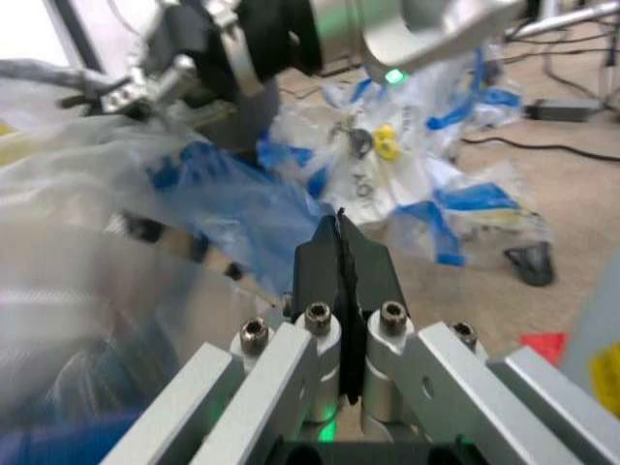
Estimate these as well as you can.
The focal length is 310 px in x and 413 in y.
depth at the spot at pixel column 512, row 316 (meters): 0.465
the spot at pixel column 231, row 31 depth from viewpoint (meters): 0.210
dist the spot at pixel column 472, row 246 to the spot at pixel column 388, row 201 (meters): 0.164
